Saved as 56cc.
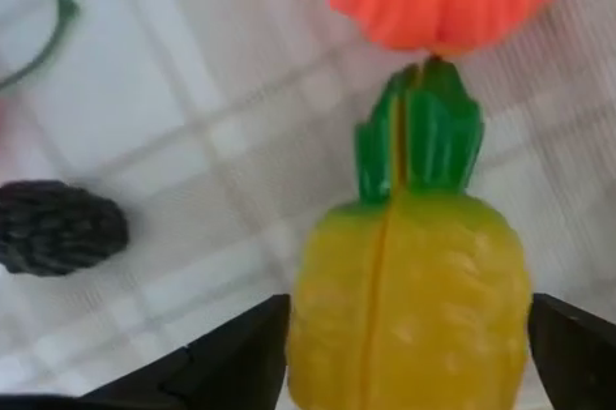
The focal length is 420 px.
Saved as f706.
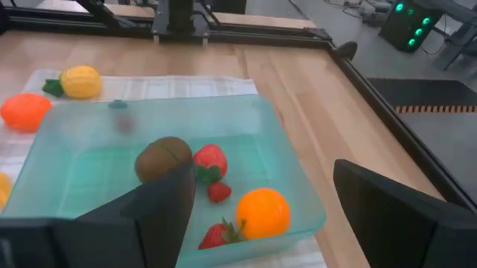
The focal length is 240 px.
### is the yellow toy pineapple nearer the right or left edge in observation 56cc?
right

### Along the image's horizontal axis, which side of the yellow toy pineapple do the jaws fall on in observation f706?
right

